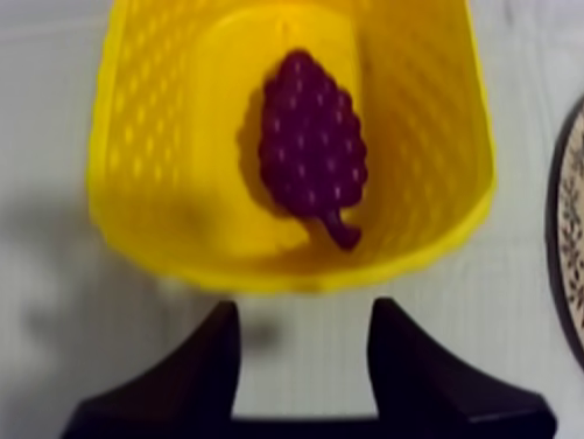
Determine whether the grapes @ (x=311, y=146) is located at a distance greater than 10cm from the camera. yes
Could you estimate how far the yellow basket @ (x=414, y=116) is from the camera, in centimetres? 27.5cm from the camera.
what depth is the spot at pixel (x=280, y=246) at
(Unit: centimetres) Looks like 30.1cm.
